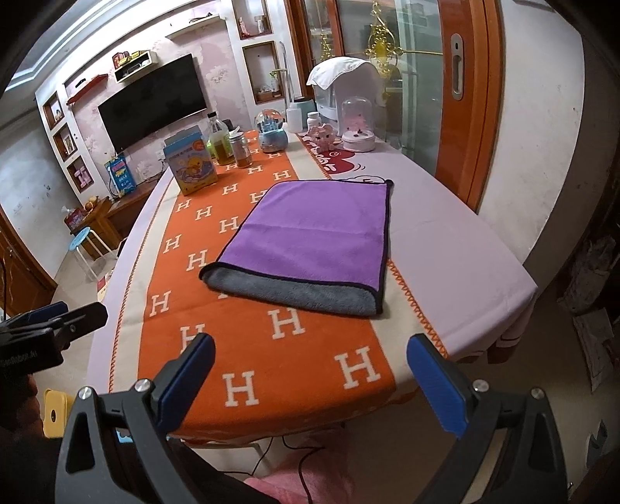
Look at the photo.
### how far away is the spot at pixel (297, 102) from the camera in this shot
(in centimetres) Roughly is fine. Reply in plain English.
I'd estimate 80 cm.

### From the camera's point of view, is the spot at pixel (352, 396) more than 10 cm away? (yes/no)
yes

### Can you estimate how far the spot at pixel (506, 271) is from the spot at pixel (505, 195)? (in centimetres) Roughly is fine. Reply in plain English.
Straight line: 15 cm.

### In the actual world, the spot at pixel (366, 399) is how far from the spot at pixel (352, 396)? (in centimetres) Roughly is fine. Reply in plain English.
Estimated: 2 cm.

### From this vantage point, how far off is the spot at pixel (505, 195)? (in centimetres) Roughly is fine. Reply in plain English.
It's about 33 cm away.

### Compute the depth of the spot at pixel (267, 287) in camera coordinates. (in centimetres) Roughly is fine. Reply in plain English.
Roughly 35 cm from the viewpoint.

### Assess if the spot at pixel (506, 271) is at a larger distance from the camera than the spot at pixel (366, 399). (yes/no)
yes

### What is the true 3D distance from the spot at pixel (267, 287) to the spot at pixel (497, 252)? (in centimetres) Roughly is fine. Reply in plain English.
They're about 41 cm apart.

